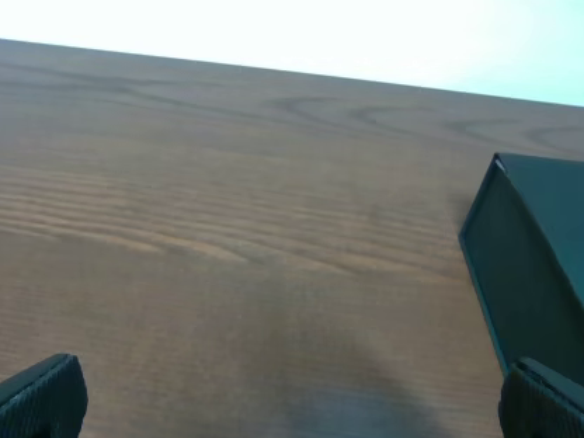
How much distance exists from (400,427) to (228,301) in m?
0.130

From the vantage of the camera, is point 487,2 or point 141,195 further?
point 487,2

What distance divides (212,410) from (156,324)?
2.65 inches

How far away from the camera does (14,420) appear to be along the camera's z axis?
0.073 m

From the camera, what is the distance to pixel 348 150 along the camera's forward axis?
1.506 feet

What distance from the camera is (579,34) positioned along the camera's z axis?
22.05 inches

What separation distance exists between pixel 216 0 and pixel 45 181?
0.327m

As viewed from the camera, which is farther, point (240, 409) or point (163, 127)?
point (163, 127)

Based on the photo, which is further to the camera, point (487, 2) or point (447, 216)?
point (487, 2)

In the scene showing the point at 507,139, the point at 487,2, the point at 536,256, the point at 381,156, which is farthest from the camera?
the point at 487,2

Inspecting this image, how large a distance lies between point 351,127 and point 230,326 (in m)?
0.289

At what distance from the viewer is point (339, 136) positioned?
48.0cm

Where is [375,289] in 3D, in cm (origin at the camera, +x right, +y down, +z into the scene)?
(5.9, 5.0, 32.1)

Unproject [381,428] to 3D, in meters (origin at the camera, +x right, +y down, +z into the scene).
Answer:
(0.048, 0.114, 0.245)

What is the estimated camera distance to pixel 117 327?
27.9 cm

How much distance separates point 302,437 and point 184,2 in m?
0.528

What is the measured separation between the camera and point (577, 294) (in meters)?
0.220

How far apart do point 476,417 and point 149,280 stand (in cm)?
22.0

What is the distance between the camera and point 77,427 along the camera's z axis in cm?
9.5

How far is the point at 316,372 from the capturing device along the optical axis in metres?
0.268

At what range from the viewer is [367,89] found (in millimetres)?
578

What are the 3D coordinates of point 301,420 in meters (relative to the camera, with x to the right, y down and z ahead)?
(0.005, 0.109, 0.245)

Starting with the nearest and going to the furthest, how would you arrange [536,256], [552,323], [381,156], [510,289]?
[552,323]
[536,256]
[510,289]
[381,156]
